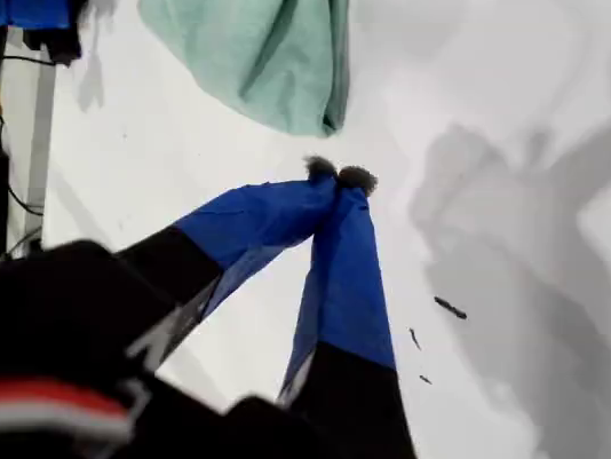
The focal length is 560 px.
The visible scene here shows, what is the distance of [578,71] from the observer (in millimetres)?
175

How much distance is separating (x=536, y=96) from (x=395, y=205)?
6.7cm

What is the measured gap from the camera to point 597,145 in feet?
0.563

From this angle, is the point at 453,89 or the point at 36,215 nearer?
the point at 453,89

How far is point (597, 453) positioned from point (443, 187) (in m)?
0.101

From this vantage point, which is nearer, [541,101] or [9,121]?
[541,101]

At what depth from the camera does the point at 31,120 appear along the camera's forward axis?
2.165 feet

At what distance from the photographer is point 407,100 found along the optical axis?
22.1cm

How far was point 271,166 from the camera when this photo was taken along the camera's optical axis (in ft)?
0.923

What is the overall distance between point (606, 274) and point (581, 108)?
52 mm

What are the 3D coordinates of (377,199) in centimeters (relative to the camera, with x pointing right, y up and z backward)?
(3.0, 1.2, -23.2)

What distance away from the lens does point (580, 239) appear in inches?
6.93

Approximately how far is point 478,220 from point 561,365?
55 millimetres

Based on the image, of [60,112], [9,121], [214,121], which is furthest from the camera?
[9,121]

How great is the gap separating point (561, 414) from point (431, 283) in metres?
0.062

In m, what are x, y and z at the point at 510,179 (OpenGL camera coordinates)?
(0.071, 0.017, -0.191)

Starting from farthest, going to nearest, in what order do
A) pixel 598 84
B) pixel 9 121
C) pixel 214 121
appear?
pixel 9 121 > pixel 214 121 > pixel 598 84

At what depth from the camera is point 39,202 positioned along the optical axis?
2.256 ft

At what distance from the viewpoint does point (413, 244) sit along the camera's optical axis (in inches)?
8.69

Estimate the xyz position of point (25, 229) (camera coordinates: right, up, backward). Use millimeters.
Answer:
(-343, 0, -708)

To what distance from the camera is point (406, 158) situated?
0.222 meters

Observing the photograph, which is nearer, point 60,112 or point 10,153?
point 60,112
